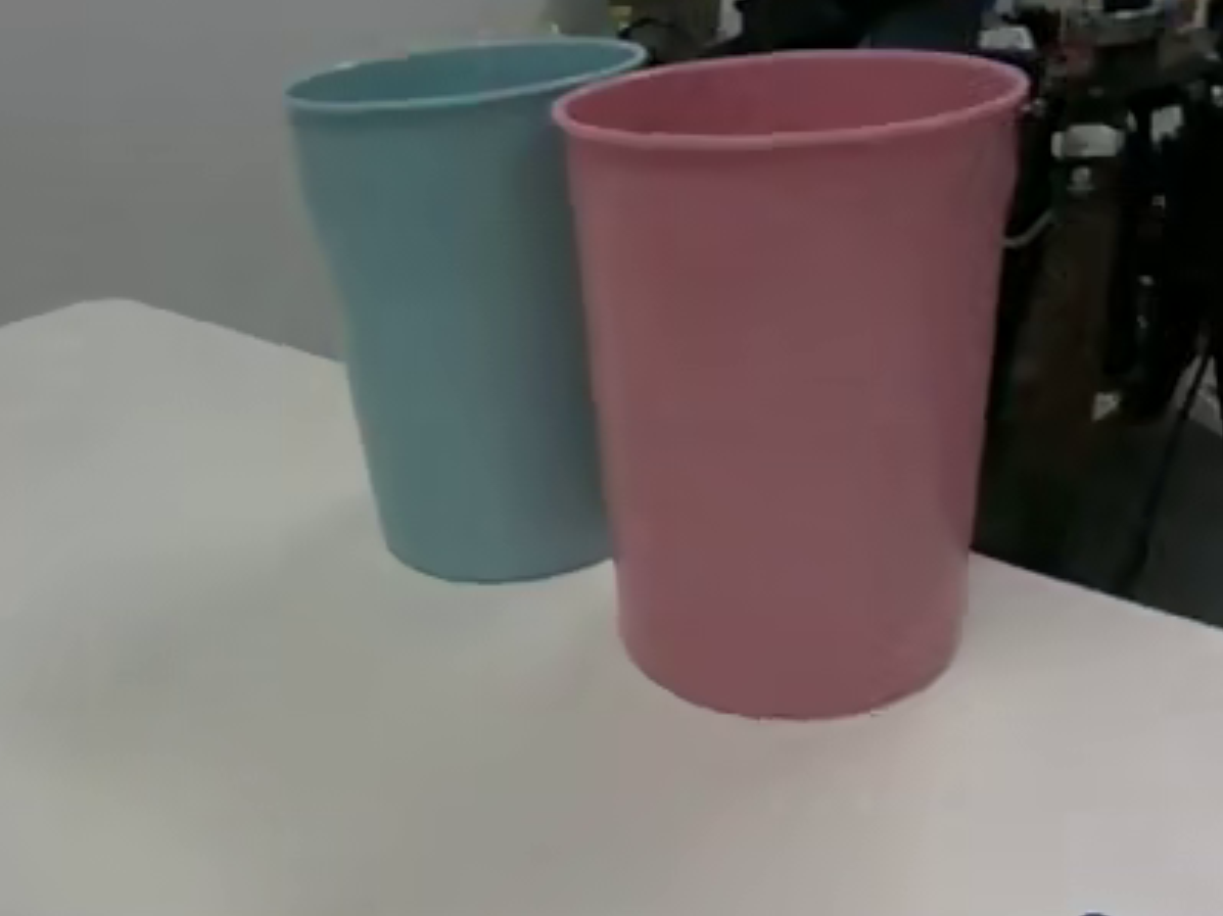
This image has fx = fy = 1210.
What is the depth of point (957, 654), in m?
0.505
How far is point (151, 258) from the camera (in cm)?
160.5
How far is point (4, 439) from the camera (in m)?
0.803
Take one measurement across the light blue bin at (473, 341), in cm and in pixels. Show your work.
Actual span ≈ 26.7 cm
Edges: (462, 50), (520, 580)
Span in pixels = √((520 − 462)² + (580 − 50)²) = 533 px
